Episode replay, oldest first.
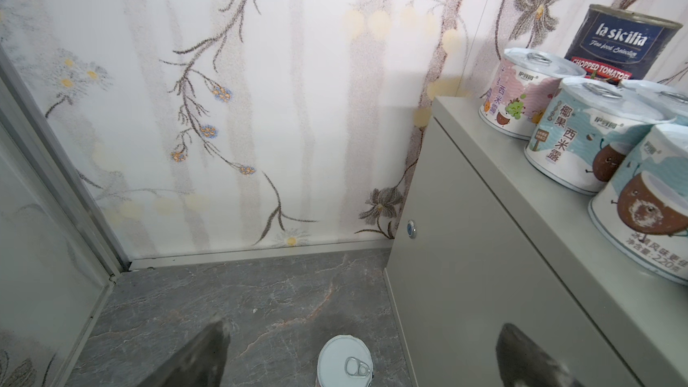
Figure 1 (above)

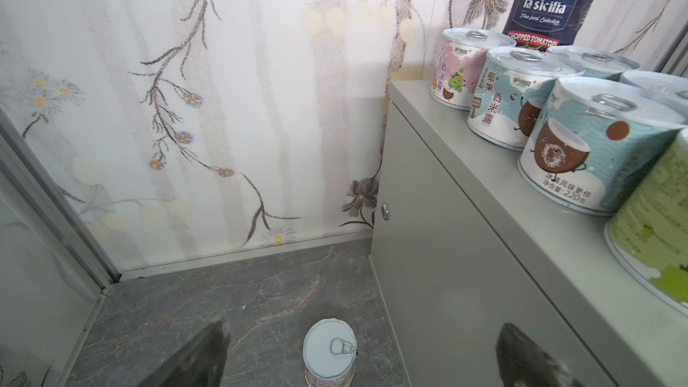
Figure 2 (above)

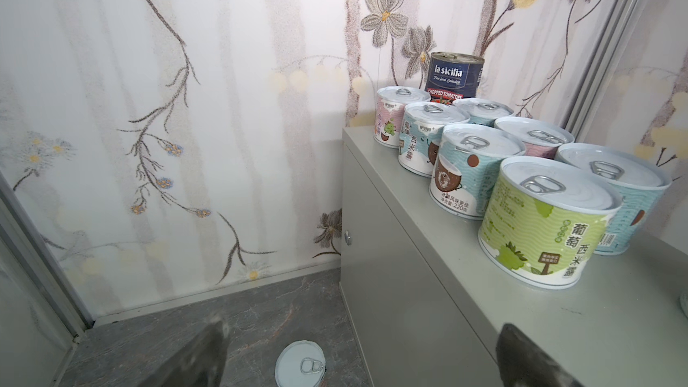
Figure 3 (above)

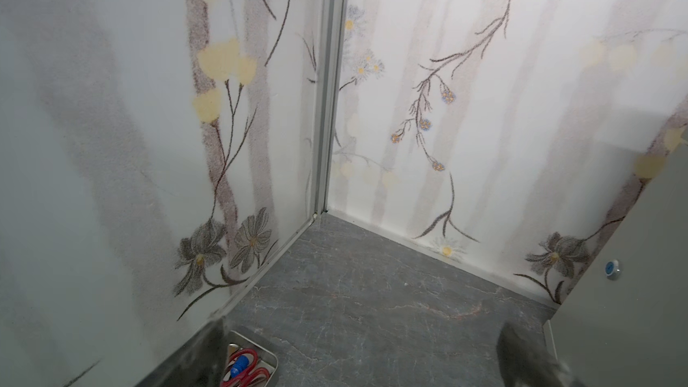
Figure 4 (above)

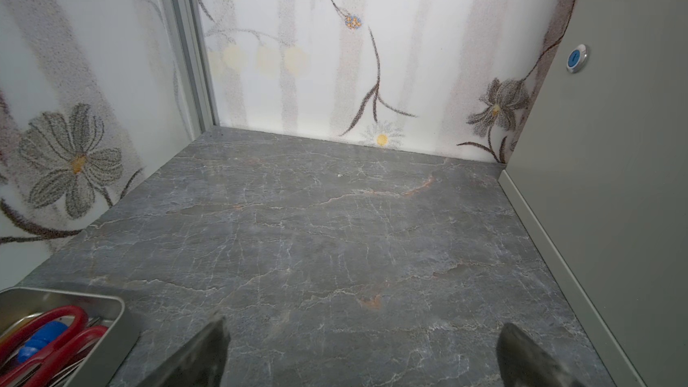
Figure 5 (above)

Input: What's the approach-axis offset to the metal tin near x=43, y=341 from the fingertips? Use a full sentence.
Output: Measured along the approach axis, the fingertips are short of the metal tin near x=43, y=341 by 5.0 cm.
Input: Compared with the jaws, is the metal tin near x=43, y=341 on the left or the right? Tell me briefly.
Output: The metal tin near x=43, y=341 lies to the gripper's left.
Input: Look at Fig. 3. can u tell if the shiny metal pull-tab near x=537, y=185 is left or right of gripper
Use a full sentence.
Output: To line up with the shiny metal pull-tab near x=537, y=185, the gripper must shift right.
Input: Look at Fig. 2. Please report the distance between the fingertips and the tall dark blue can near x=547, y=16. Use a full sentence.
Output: The gap from the gripper tips to the tall dark blue can near x=547, y=16 is around 32.6 cm.
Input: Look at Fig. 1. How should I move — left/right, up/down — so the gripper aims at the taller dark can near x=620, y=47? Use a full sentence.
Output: The lateral and vertical move bringing the gripper in line with the taller dark can near x=620, y=47 is 24.1 cm to the right and 7.6 cm up.
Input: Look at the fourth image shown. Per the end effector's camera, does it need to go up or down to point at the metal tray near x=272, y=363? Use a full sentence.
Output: In the camera picture, the vertical way to aim at the metal tray near x=272, y=363 is down.
